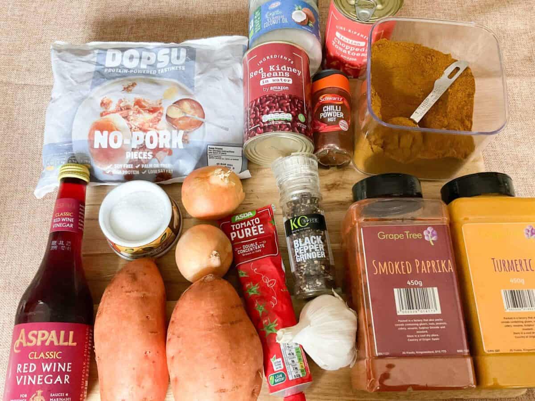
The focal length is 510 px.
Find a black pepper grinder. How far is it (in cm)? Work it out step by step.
Position in the image: (304, 224)
Edges: (292, 153), (316, 296)
Apparent span = sqrt((316 - 292)^2 + (296 - 153)^2) = 145 px
Actual span: about 13.0 cm
Depth = focal length * actual span / apparent span = 510 * 13.0 / 145 = 45.7 cm
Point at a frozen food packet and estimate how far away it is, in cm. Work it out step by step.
Position in the image: (145, 110)
Edges: (46, 124), (241, 96)
Apparent span = sqrt((241 - 46)^2 + (124 - 96)^2) = 197 px
Actual span: about 20.4 cm
Depth = focal length * actual span / apparent span = 510 * 20.4 / 197 = 52.8 cm
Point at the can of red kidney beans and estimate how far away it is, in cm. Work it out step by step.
Position in the image: (276, 101)
Edges: (269, 165), (277, 42)
Apparent span = sqrt((277 - 269)^2 + (165 - 42)^2) = 123 px
Actual span: about 11.7 cm
Depth = focal length * actual span / apparent span = 510 * 11.7 / 123 = 48.5 cm
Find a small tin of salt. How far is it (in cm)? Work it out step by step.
Position in the image: (140, 220)
Edges: (101, 204), (179, 236)
Apparent span = sqrt((179 - 101)^2 + (236 - 204)^2) = 84 px
Actual span: about 7.4 cm
Depth = focal length * actual span / apparent span = 510 * 7.4 / 84 = 44.9 cm
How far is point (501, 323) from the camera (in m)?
0.402
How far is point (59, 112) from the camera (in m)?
0.521
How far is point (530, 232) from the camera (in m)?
0.419
